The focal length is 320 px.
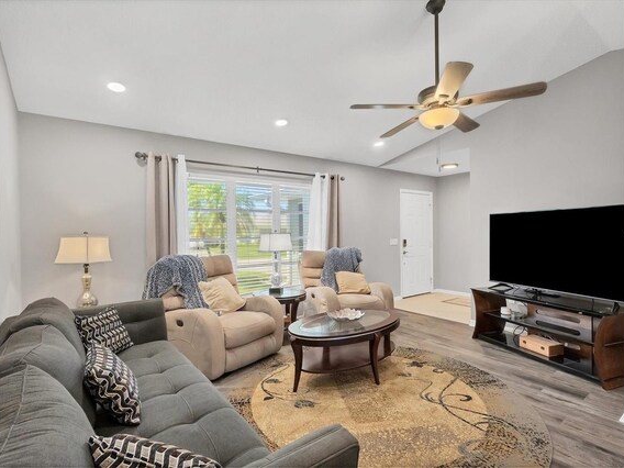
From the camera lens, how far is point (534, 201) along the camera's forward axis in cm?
369

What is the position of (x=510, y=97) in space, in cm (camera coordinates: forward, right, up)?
(225, 139, 96)

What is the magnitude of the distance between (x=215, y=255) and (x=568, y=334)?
377 centimetres

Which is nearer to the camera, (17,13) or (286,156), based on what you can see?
(17,13)

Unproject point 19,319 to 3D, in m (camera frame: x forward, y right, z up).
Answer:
(1.69, -1.54, -0.45)

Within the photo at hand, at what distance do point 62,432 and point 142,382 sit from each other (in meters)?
1.13

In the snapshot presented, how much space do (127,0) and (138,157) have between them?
6.15 feet

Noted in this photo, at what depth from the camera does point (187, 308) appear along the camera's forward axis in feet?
10.1

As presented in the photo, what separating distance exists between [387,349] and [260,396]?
1.19 meters

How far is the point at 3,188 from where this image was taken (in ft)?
7.52

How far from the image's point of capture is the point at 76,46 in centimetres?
233

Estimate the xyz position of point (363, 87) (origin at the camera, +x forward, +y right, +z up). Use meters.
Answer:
(3.35, 0.53, 1.53)

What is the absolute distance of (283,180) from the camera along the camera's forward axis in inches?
190

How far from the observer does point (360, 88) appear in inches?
133

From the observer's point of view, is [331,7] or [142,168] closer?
[331,7]

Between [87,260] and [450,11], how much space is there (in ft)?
12.0

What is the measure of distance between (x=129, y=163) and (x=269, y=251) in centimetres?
186

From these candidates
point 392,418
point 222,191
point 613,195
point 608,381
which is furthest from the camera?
point 222,191

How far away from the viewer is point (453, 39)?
2.76 m

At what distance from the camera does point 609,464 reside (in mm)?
1762

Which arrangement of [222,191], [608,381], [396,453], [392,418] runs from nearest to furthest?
[396,453] < [392,418] < [608,381] < [222,191]

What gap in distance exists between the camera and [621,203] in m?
3.02
